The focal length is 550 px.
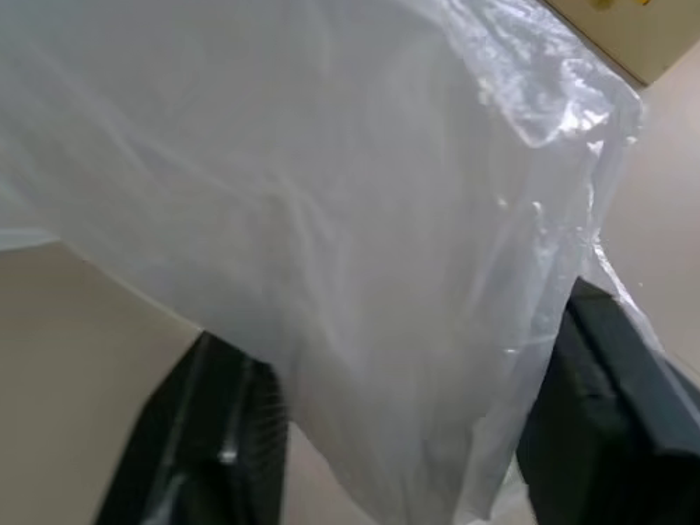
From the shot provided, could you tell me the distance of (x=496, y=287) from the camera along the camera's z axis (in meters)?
0.066

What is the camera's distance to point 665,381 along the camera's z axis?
61 mm

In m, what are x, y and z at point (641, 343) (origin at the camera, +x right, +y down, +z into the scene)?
(0.034, 0.009, 0.064)

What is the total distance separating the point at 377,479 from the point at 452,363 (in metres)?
0.019

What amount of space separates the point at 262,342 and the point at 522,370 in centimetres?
3.3

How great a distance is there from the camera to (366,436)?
7.3cm

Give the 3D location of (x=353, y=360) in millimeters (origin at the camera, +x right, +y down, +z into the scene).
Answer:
(0, 12, 71)

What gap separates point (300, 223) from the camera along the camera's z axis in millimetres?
71

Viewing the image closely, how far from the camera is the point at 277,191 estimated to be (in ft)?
0.236

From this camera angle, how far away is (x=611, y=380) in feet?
0.203

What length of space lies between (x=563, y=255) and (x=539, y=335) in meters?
0.010

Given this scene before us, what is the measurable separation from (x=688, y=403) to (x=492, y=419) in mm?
21

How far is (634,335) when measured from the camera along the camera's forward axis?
65 mm

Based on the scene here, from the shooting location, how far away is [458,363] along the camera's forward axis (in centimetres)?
6.7

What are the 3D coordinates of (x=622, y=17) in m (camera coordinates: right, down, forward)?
(0.128, -0.115, 0.253)

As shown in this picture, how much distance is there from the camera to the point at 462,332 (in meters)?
0.067

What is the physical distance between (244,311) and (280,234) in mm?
11
